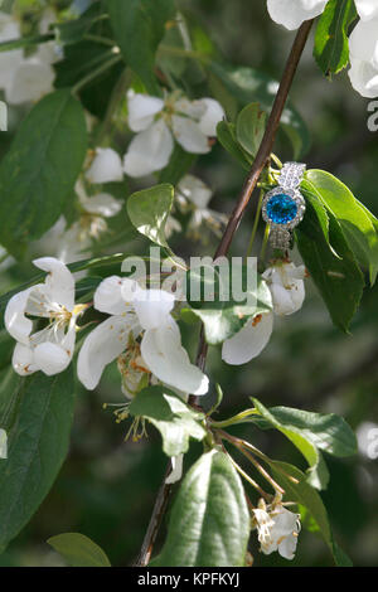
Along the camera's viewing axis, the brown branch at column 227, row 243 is 31.6 centimeters out.
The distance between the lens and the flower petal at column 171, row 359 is 30.1 centimeters.
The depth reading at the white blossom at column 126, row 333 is 31.8 centimeters.
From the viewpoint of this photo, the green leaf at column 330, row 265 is 33.0 centimeters away.
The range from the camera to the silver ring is 31.8 centimeters.
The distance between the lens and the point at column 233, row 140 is 33.3 centimeters.
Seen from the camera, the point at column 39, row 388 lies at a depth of 33.0 centimeters.
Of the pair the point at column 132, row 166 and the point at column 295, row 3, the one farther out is the point at column 132, row 166.
